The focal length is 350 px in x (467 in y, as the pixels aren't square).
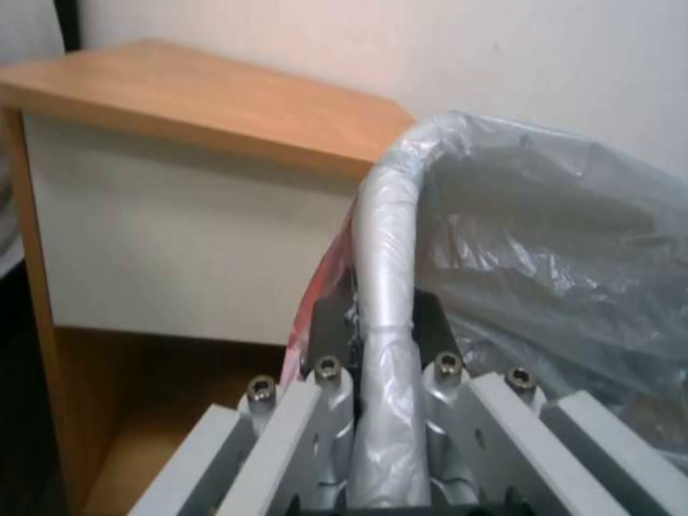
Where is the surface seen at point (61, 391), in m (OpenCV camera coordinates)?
(-0.293, 0.100, 0.356)

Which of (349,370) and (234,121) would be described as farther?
(234,121)

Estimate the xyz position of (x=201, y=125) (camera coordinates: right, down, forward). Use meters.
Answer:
(-0.112, -0.080, 0.272)

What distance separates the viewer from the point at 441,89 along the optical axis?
0.63m

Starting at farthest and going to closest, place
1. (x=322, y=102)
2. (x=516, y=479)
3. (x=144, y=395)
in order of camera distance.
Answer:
(x=144, y=395)
(x=322, y=102)
(x=516, y=479)

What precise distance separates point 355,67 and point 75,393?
51.9cm

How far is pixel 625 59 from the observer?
67.3 cm

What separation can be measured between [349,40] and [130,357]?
1.659 ft

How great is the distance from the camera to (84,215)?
0.29 metres

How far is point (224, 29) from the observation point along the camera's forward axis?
21.07 inches

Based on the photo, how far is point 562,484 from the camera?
0.207ft

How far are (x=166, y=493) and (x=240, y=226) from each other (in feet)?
0.86

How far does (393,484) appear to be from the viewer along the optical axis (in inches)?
3.43

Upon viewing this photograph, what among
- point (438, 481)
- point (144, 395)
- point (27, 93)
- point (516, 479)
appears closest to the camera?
point (516, 479)

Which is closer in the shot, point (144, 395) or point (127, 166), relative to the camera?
point (127, 166)

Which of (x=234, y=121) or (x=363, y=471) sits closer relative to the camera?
(x=363, y=471)

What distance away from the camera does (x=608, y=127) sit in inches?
28.50

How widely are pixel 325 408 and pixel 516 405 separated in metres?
0.05

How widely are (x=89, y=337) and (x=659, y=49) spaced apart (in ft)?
3.35

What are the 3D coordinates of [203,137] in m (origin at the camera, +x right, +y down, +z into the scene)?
(-0.111, -0.074, 0.274)

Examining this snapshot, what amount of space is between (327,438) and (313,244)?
251 millimetres

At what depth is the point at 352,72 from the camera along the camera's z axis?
1.937 feet

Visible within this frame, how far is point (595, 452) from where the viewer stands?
7.3 centimetres
